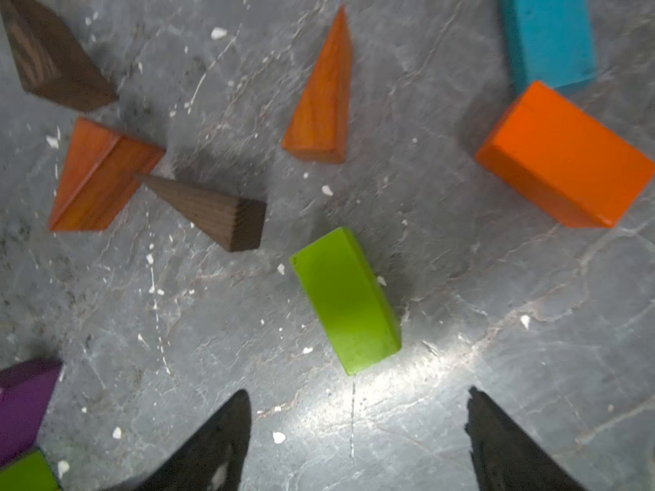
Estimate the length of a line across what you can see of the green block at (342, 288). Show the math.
Physical size ≈ 6.1 cm
Edges: (318, 239), (378, 361)
Size in the image = √((378 − 318)² + (361 − 239)²) = 136 px
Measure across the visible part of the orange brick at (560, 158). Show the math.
Physical size ≈ 6.3 cm
Edges: (502, 116), (628, 207)
Size in the image = √((628 − 502)² + (207 − 116)²) = 155 px
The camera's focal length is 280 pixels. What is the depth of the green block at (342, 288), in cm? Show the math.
Depth = focal length × physical size ÷ size in the image = 280 × 6.1 ÷ 136 = 12.6 cm
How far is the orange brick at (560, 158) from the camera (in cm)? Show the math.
Depth = focal length × physical size ÷ size in the image = 280 × 6.3 ÷ 155 = 11.4 cm
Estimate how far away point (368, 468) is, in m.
0.164
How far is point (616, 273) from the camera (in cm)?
14.2
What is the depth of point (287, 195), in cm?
15.8
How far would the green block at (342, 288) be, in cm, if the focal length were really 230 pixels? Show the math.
Depth = focal length × physical size ÷ size in the image = 230 × 6.1 ÷ 136 = 10.3 cm
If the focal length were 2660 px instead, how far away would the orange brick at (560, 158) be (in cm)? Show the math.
Depth = focal length × physical size ÷ size in the image = 2660 × 6.3 ÷ 155 = 108.1 cm
